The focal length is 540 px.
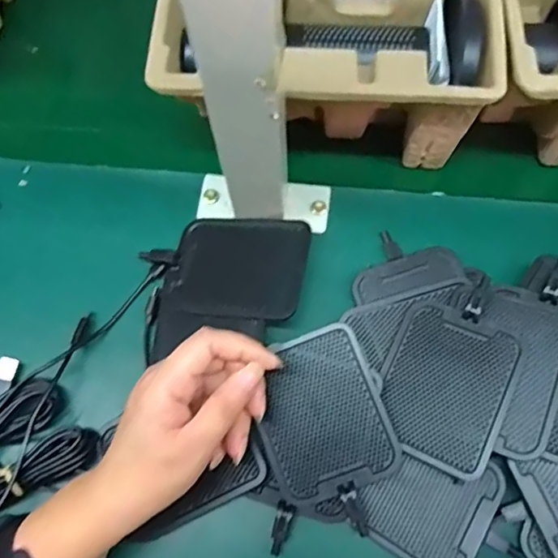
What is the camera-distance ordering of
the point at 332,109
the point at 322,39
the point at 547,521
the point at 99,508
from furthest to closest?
the point at 332,109 → the point at 322,39 → the point at 547,521 → the point at 99,508

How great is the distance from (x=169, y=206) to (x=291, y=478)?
0.801ft

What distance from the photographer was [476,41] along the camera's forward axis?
35.3cm

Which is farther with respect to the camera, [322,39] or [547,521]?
[322,39]

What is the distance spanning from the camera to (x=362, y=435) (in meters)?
0.343

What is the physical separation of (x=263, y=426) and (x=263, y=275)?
0.333 ft

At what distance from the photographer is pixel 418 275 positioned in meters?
0.383

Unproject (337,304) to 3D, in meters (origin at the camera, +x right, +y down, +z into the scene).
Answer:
(0.043, 0.019, 0.397)

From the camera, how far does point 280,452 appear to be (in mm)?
347

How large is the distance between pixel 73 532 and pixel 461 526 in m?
0.226

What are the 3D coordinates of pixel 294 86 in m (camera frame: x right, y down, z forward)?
(0.010, -0.119, 0.336)

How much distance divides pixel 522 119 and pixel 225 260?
0.855ft

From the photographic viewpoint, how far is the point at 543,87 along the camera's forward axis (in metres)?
0.333

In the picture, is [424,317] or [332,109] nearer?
[424,317]

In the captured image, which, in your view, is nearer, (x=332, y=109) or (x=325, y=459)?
(x=325, y=459)

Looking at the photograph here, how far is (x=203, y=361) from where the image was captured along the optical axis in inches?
11.89

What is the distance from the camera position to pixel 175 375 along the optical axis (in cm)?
29.7

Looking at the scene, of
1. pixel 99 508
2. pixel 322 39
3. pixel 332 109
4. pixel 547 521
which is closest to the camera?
pixel 99 508

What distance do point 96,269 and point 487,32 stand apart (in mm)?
340

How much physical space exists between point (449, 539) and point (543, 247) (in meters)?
0.218

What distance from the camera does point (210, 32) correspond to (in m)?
0.230

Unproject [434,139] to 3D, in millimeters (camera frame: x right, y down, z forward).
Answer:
(113, -101, 394)

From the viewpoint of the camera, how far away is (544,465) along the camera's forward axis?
13.06 inches
